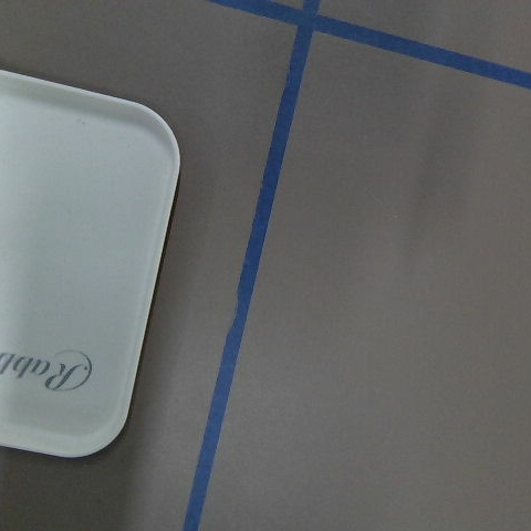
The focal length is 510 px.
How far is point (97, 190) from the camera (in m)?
0.319
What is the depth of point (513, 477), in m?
0.362
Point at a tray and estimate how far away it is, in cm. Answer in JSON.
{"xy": [63, 172], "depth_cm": 31.6}
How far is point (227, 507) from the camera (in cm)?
34.5
